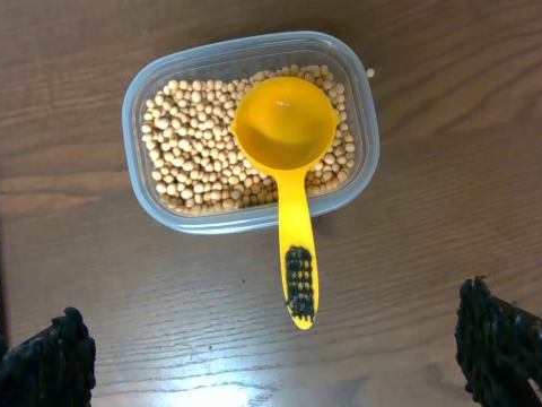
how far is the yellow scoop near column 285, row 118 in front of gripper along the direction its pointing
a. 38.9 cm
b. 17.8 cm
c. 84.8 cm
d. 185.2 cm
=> b
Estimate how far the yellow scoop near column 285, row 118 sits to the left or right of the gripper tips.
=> 1.6 cm right.
